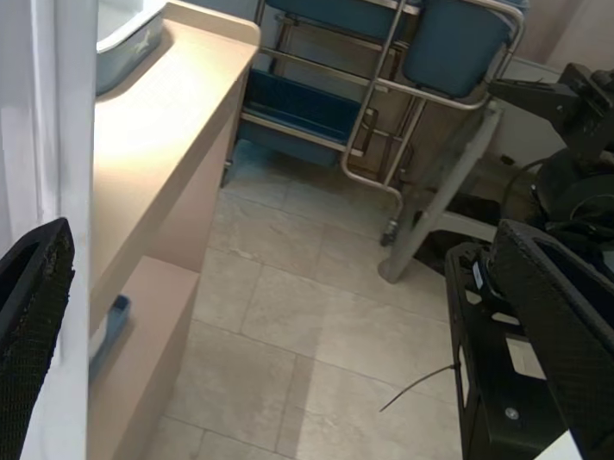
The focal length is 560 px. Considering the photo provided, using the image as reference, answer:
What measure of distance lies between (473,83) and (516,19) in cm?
21.3

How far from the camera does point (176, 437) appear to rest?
1.277 metres

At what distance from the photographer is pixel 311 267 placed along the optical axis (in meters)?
1.913

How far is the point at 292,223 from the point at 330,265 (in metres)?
0.222

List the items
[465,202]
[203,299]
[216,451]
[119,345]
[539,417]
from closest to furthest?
1. [539,417]
2. [119,345]
3. [216,451]
4. [203,299]
5. [465,202]

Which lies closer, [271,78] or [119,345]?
[119,345]

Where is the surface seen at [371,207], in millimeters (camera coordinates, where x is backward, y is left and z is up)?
(-2311, -247, 90)

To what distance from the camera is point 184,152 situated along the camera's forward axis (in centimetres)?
61.0

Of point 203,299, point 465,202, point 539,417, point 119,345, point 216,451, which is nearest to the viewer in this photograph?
point 539,417

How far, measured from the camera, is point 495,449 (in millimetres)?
487

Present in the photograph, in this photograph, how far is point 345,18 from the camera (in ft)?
5.893

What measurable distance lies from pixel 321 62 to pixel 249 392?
1.213m

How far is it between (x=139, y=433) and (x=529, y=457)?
72.1 centimetres

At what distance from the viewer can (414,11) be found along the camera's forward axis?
1737 mm

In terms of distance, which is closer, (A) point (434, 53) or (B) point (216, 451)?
(B) point (216, 451)

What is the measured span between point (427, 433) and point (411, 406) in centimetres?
8.7

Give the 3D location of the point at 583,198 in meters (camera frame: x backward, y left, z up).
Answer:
(-0.553, -0.251, 0.028)

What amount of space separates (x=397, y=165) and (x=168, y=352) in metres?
1.290

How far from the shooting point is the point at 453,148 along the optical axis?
1.957 meters

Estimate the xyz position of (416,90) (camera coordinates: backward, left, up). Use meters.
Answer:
(-1.865, -0.337, 0.440)

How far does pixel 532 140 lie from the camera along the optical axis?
5.855 feet

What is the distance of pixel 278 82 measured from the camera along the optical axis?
2.128 meters

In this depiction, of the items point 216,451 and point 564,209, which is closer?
point 564,209
